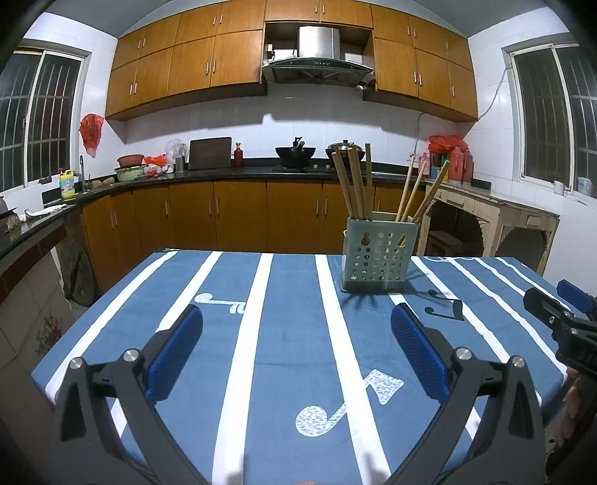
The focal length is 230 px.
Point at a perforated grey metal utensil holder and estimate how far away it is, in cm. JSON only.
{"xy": [374, 261], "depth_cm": 40.4}
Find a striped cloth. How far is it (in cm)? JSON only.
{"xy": [297, 384], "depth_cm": 23.2}
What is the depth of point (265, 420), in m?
0.18
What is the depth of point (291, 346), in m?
0.29
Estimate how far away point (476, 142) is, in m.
1.60
